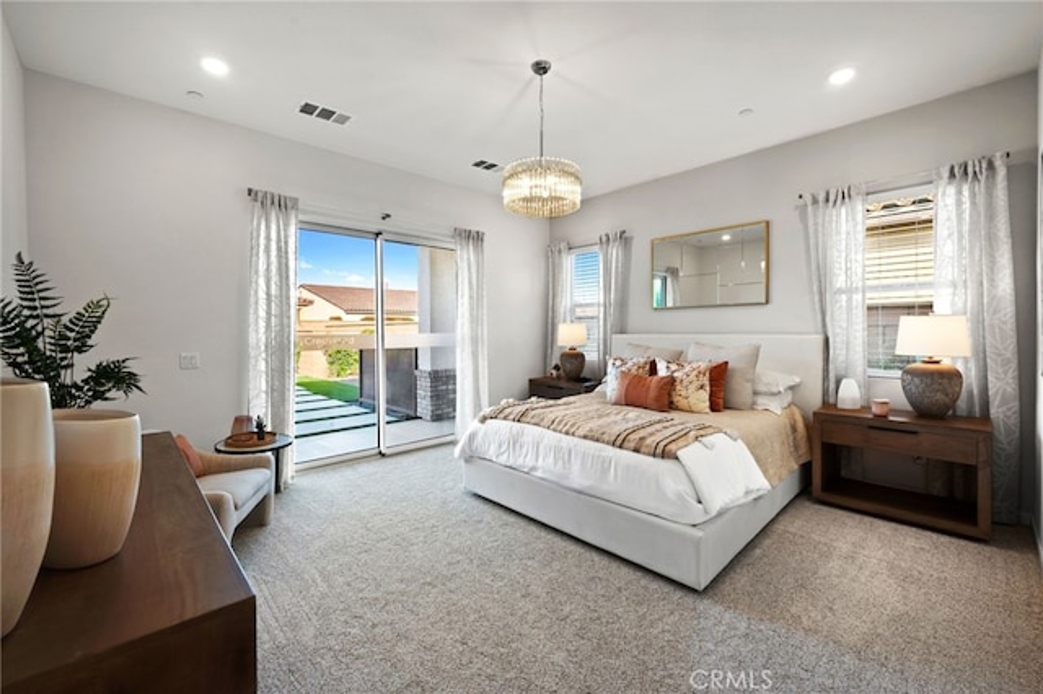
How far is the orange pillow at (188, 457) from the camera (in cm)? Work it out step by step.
Endpoints: (177, 434), (199, 475)
Physical size ≈ 27.9 cm
Size in the image = √((199 - 177)² + (475 - 434)²) = 47 px
Focal length ≈ 470 px
Distance from the camera = focal length · physical size / size in the image = 470 · 27.9 / 47 = 279.0 cm
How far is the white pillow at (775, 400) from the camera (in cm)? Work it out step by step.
Endpoints: (753, 405), (792, 401)
Physical size ≈ 30.6 cm
Size in the image = √((792 - 753)² + (405 - 401)²) = 39 px
Distance from the camera = focal length · physical size / size in the image = 470 · 30.6 / 39 = 368.8 cm
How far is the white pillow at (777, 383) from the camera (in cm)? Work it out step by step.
Endpoints: (754, 376), (800, 383)
Physical size ≈ 36.6 cm
Size in the image = √((800 - 754)² + (383 - 376)²) = 47 px
Distance from the camera = focal length · physical size / size in the image = 470 · 36.6 / 47 = 366.0 cm
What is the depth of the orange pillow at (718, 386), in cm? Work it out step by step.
Endpoints: (719, 361), (715, 412)
Physical size ≈ 39.4 cm
Size in the image = √((719 - 715)² + (412 - 361)²) = 51 px
Distance from the camera = focal length · physical size / size in the image = 470 · 39.4 / 51 = 363.1 cm
